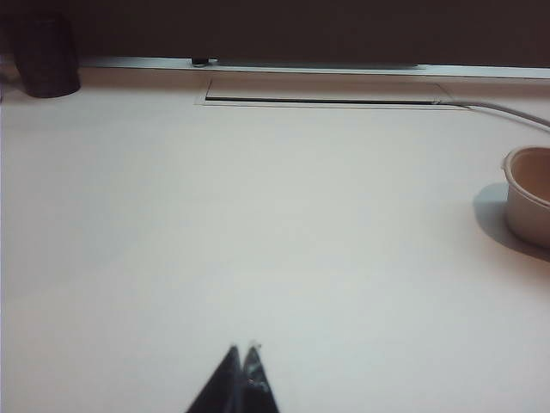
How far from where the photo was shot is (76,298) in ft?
0.876

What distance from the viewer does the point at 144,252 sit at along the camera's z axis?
30.6 centimetres

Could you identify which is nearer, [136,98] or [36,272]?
[36,272]

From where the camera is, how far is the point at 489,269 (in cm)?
30.2

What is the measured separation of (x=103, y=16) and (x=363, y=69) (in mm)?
430

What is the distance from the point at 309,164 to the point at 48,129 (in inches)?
12.68

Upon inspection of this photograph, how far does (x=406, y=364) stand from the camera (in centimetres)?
23.4

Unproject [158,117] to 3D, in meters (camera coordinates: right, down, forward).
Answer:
(-0.163, -0.119, 0.516)

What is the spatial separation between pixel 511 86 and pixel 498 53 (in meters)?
0.059

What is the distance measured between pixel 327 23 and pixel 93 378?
57.6cm

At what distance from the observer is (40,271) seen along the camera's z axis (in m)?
0.287

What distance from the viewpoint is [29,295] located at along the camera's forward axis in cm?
26.8

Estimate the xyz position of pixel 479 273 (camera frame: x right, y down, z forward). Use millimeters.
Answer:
(150, 50, 298)

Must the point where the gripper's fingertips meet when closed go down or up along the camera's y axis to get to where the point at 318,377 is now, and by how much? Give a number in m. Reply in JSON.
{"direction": "down", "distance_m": 0.060}

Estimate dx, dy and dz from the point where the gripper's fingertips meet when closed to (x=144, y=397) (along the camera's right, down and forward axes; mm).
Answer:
(-66, 65, 119)

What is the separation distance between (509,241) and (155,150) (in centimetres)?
36.5

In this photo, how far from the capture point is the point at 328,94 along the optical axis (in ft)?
1.980

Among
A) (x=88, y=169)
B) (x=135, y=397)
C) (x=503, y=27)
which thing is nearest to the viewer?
(x=135, y=397)

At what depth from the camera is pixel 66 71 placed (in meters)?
0.564

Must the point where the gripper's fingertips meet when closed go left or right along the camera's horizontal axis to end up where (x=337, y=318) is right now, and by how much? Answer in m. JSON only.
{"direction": "right", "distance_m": 0.046}

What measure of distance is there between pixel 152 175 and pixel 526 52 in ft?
2.030

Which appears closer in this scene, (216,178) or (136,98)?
(216,178)

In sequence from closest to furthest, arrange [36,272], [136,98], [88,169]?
[36,272]
[88,169]
[136,98]

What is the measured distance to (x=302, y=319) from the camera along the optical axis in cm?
25.8

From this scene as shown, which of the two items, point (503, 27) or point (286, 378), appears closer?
point (286, 378)

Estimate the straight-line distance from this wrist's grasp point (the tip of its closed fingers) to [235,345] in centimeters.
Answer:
15.5

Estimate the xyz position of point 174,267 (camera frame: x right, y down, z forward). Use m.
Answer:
(-0.082, 0.045, 0.294)
